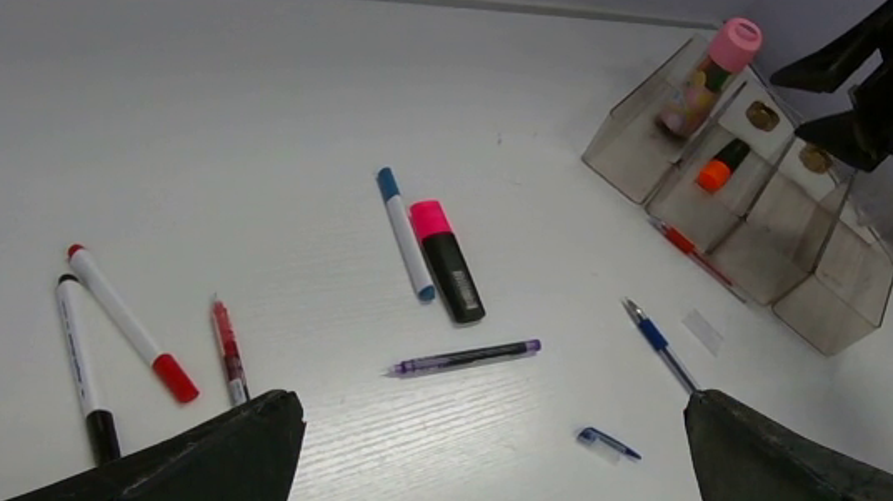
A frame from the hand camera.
On which side, left or right, of the fingers is the blue pen at (x=652, y=333)? -> My answer: right.
Can you see if the black-tipped white pen at (x=70, y=292) is left of the fingertips? (yes/no) -> Yes
How far in front of the tool tip does the blue pen at (x=652, y=333) sit along the approach axis, ignoring sideways offset? [inches] -> Close to 10.3 inches.
How far forward must the end effector still travel before its fingertips draw even with the black-tipped white pen at (x=70, y=292)? [inches] -> The black-tipped white pen at (x=70, y=292) is 6.9 inches ahead.
